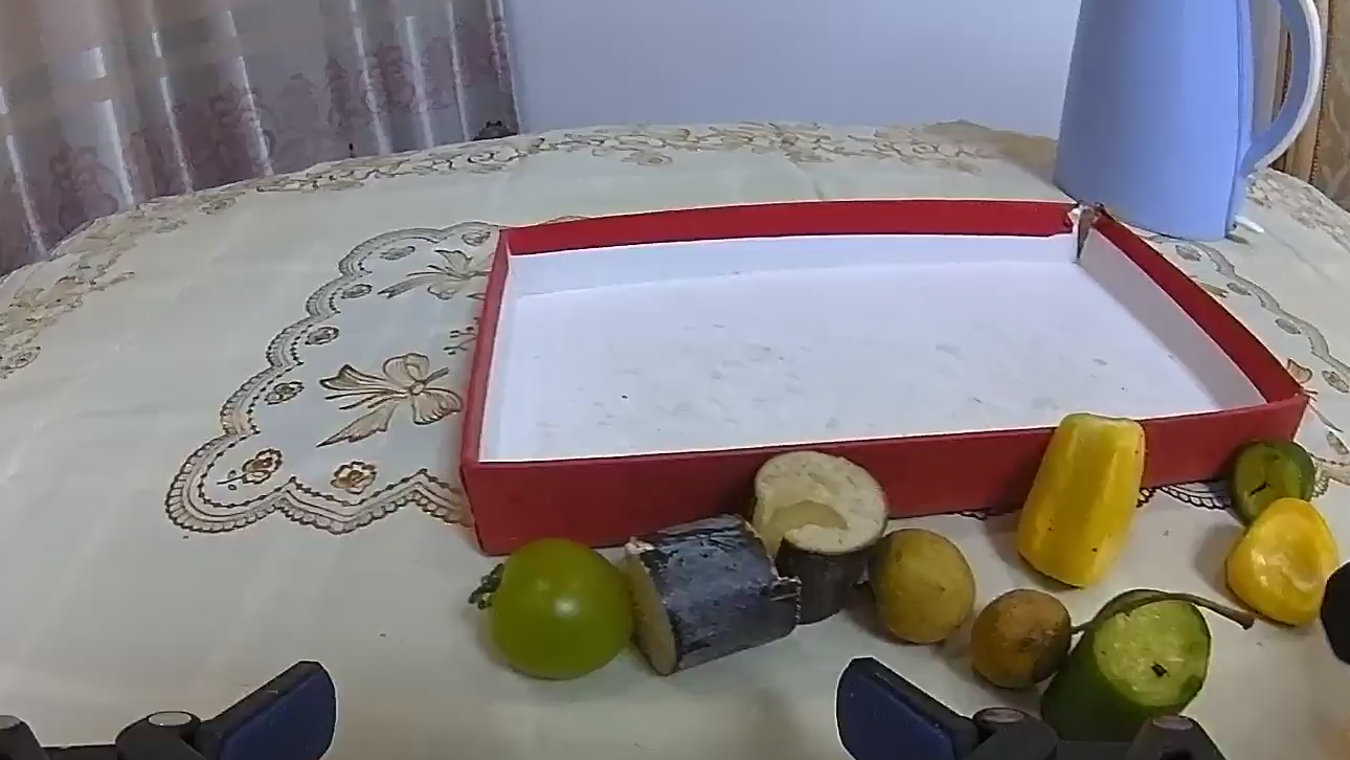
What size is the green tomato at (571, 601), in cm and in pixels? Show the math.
True span: about 3.5 cm
Edges: (493, 641), (621, 577)
Span in the image = sqrt((621 - 493)^2 + (641 - 577)^2) = 143 px
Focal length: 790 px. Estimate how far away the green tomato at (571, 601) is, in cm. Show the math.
Depth = focal length * true span / span in the image = 790 * 3.5 / 143 = 19.3 cm
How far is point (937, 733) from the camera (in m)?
0.101
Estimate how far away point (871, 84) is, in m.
1.096
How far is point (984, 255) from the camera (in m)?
0.360
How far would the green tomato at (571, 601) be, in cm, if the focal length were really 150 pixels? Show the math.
Depth = focal length * true span / span in the image = 150 * 3.5 / 143 = 3.7 cm
